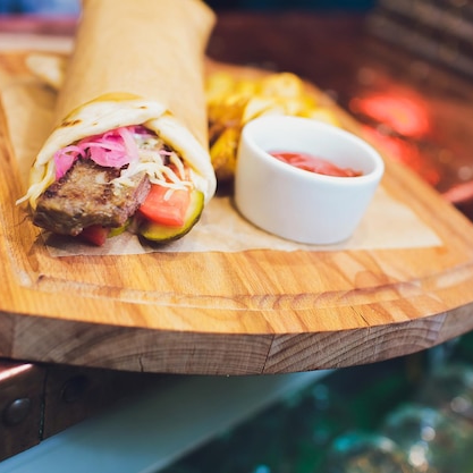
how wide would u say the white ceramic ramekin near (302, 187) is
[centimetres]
Probably around 7.1 cm.
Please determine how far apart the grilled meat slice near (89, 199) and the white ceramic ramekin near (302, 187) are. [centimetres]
Close to 11.4 cm.
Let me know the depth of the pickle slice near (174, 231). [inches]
Somewhere near 18.4 in.
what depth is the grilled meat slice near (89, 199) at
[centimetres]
Roughly 43.9 cm from the viewpoint.
